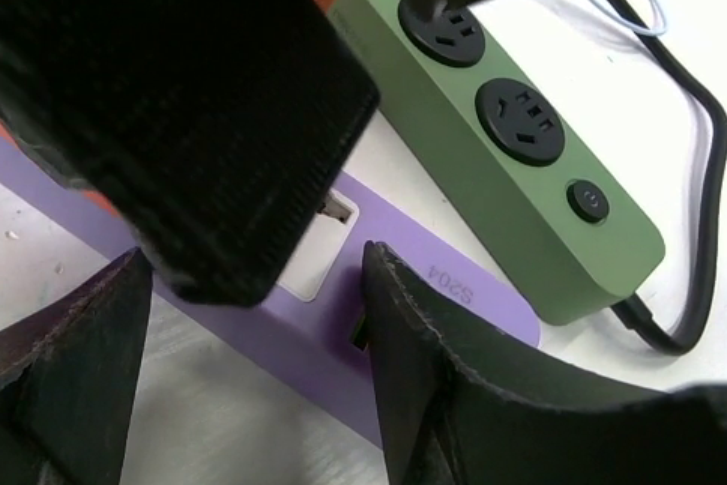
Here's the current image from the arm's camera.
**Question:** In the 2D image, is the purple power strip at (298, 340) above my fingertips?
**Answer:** No.

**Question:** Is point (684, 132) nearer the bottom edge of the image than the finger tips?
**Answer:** No.

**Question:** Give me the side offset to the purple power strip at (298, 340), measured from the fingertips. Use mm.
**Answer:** Right by 10 millimeters.

